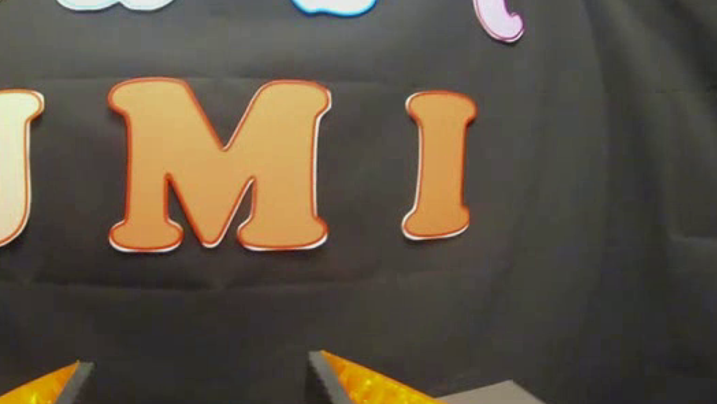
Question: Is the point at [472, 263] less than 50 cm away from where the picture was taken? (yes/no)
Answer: no

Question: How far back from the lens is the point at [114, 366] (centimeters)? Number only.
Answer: 67.5

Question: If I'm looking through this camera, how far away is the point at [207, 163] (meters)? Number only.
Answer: 0.692

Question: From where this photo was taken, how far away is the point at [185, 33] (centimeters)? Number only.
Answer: 66.6

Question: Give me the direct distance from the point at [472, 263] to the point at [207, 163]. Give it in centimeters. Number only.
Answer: 58.4

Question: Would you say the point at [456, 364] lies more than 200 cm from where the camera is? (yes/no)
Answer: no

